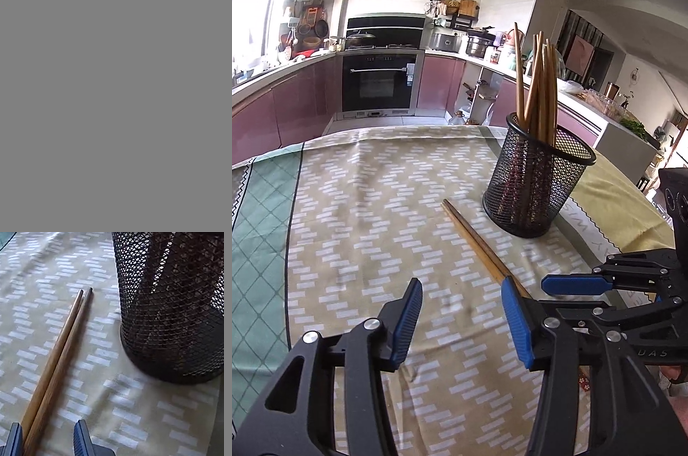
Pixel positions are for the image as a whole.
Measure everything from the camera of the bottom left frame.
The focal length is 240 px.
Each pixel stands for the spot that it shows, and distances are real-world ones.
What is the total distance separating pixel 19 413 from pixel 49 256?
0.186m

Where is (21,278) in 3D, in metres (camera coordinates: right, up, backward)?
(-0.089, 0.070, -0.233)

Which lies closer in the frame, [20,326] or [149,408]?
[149,408]

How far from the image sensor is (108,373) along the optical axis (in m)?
0.151

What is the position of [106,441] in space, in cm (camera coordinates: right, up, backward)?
(-0.1, -5.1, -12.3)

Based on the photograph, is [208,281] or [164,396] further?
[164,396]

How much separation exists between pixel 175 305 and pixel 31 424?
9.8cm

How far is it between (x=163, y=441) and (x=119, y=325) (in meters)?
0.089

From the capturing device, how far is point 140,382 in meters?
0.146

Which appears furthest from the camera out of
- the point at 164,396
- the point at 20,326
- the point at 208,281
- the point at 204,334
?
the point at 20,326

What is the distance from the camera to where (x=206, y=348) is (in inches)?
4.87

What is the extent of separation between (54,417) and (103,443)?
3.3 centimetres

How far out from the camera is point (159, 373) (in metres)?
0.144

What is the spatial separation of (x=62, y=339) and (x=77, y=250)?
139mm

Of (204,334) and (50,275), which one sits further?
(50,275)

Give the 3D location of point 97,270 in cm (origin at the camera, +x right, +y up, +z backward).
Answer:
(-1.1, 7.1, -22.9)

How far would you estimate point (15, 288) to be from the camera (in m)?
0.223

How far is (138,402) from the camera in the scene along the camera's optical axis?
0.451 feet

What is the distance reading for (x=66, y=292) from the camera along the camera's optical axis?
0.689ft

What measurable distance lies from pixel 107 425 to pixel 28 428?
1.73 inches

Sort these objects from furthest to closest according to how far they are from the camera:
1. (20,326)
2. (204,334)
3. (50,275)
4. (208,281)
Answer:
(50,275) → (20,326) → (204,334) → (208,281)

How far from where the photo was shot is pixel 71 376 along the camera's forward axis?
0.151 metres

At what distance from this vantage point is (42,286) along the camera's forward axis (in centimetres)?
22.0
